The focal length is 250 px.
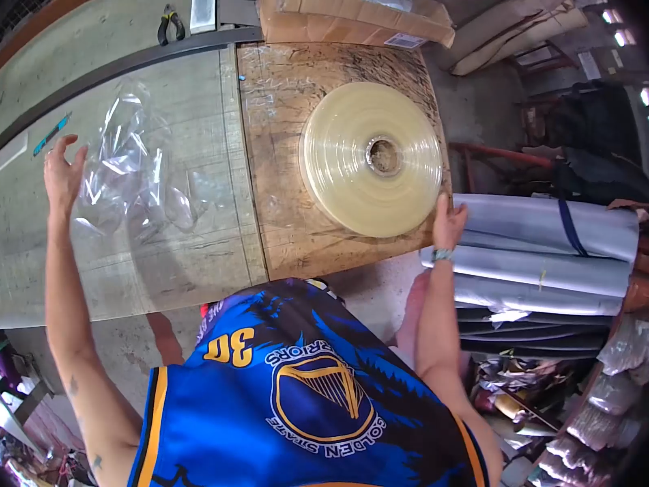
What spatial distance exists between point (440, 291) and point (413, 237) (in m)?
0.23

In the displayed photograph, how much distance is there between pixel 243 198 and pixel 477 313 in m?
1.66

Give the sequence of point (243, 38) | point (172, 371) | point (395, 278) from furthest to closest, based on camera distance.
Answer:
point (395, 278) → point (243, 38) → point (172, 371)

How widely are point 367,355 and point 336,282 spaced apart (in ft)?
3.89

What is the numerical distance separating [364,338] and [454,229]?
12.29 inches

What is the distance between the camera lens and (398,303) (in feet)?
5.50

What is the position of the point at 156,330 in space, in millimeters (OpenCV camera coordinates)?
(-965, 514, 1141)

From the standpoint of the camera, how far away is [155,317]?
1.11m

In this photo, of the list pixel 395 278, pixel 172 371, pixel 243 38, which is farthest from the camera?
pixel 395 278

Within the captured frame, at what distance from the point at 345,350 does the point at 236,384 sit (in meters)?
0.15

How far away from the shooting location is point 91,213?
0.35 metres

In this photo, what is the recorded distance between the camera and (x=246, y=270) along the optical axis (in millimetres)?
494

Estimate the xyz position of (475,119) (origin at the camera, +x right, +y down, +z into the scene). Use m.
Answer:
(1.163, -0.929, 1.470)

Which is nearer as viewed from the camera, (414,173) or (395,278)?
(414,173)

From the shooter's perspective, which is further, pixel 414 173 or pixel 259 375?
pixel 414 173

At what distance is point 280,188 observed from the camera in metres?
0.52

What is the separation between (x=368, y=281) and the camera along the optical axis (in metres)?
1.57

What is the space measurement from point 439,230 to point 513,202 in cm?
78.2

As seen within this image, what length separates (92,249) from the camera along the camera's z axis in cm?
36.5

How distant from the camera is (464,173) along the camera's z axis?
1570 mm

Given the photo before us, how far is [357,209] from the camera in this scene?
0.52 meters

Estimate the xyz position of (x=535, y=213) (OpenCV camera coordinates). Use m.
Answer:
(0.938, -0.129, 0.804)

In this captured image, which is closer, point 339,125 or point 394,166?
point 339,125
